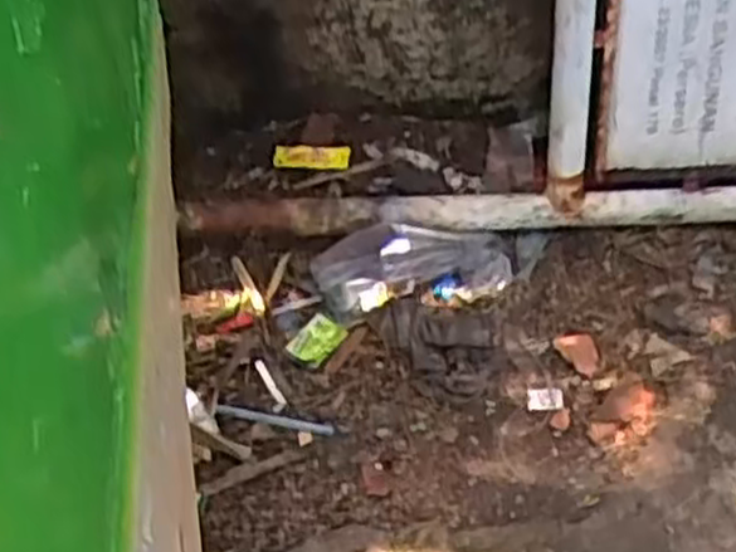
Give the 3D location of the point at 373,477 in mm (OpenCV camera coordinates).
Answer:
(6, 264, 1292)

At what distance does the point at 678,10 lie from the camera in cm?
140.0

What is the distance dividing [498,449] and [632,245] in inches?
16.22

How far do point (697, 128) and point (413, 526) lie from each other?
72.7 centimetres

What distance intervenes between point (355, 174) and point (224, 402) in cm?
44.5

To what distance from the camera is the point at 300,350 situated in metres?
1.448

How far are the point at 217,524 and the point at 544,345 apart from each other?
51.9 centimetres

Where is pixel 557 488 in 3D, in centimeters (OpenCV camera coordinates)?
(24.7, 27.6, 125.9)

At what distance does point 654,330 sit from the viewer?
1.402 metres

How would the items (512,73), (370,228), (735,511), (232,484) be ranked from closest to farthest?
(735,511)
(232,484)
(370,228)
(512,73)

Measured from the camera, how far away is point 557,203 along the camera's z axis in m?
1.501

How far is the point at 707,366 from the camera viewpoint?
133.8cm

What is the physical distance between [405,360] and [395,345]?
3.2 centimetres

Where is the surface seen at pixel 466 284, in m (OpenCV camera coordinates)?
(0.147, 0.014, 1.487)

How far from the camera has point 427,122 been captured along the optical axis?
168.2 cm

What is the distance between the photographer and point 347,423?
1.362m

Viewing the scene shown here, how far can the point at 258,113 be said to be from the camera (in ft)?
5.481

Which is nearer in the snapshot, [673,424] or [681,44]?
[673,424]

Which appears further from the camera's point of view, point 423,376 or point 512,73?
point 512,73

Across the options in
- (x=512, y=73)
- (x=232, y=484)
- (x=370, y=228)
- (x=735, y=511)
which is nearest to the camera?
(x=735, y=511)

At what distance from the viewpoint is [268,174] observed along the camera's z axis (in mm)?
1639

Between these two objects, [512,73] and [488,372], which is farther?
[512,73]

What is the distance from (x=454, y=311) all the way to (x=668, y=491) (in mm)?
418
